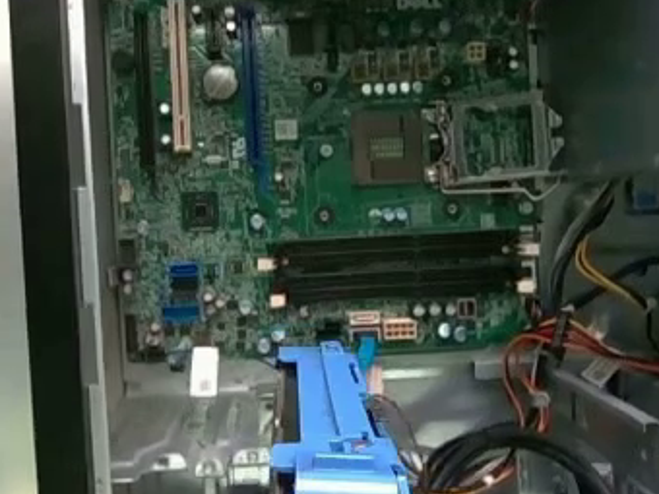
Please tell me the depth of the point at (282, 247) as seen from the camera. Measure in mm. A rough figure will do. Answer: 438
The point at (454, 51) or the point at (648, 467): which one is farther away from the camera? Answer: point at (454, 51)
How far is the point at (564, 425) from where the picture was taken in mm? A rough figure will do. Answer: 427
